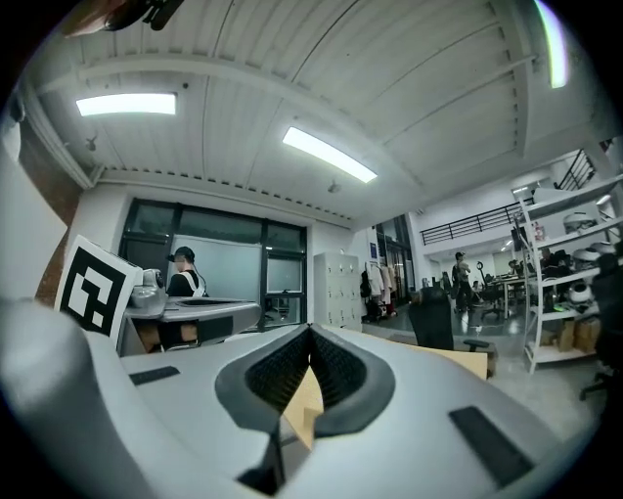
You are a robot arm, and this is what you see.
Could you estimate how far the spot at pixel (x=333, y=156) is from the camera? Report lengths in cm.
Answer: 136.8 cm, roughly.
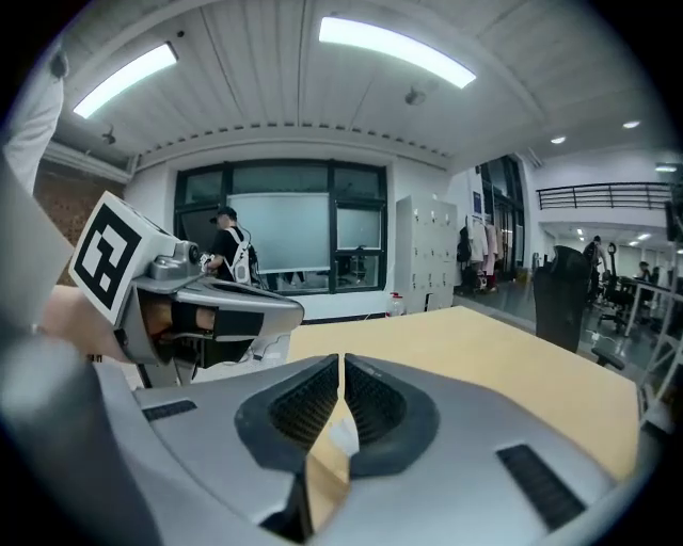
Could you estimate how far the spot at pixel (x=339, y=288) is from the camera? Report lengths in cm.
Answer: 273.3 cm, roughly.
